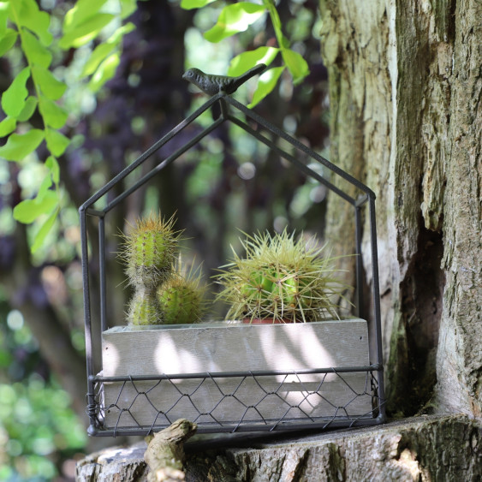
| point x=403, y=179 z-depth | 84.2 centimetres |
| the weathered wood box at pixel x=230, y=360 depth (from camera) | 74.0 centimetres |
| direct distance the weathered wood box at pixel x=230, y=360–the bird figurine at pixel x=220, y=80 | 24.7 centimetres |
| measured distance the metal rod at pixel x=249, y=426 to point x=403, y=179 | 29.4 centimetres |
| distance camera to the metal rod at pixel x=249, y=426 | 73.8 centimetres |
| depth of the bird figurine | 74.0 centimetres |
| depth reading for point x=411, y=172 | 83.7 centimetres |
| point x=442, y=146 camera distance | 81.2 centimetres |
